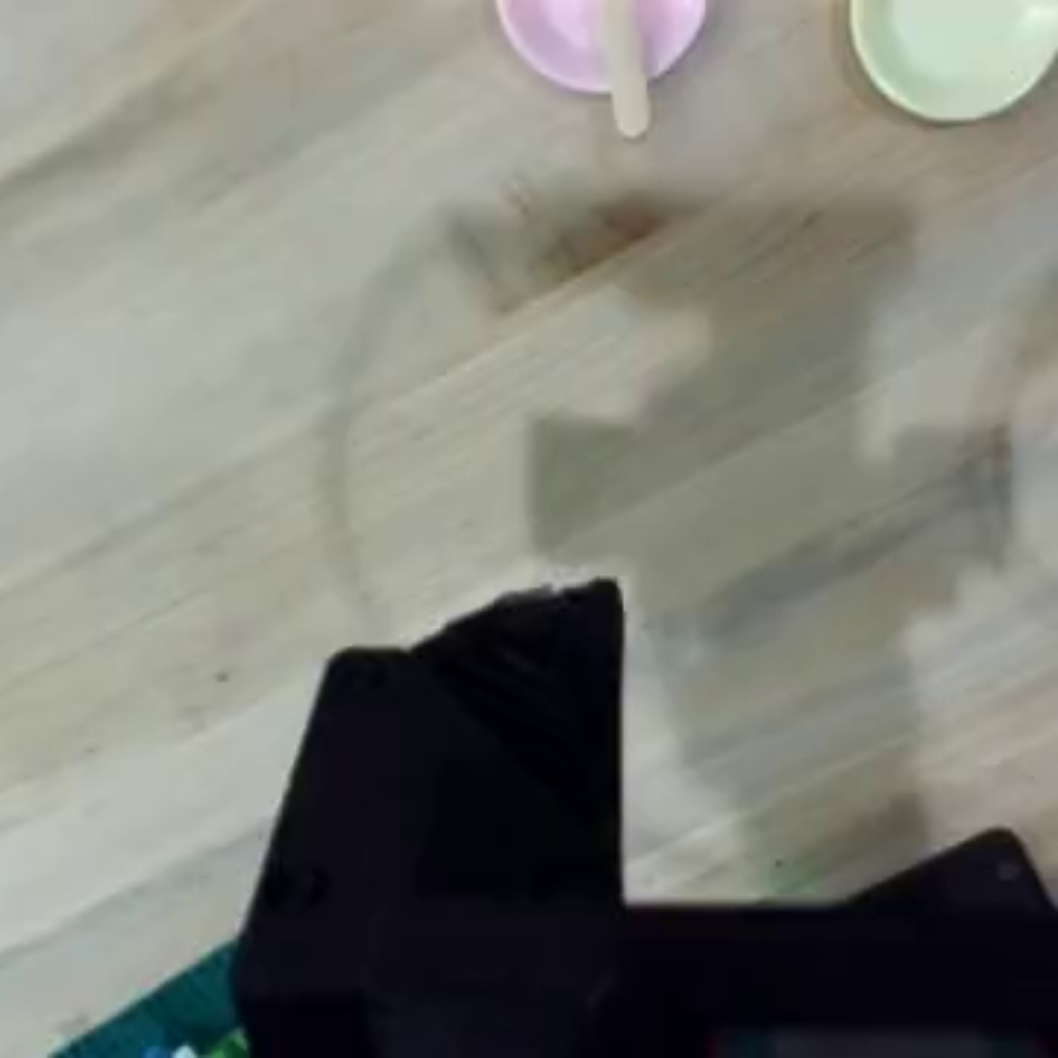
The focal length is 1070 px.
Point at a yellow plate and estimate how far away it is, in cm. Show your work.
Pixel: (959, 57)
Endpoints: (862, 60), (1053, 60)
Apparent span = 1053 - 862 = 191 px
True span: about 7.0 cm
Distance from the camera = focal length * true span / apparent span = 1070 * 7.0 / 191 = 39.2 cm
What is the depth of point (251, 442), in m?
0.43
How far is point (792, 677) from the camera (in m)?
0.45
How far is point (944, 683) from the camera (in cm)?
44.9
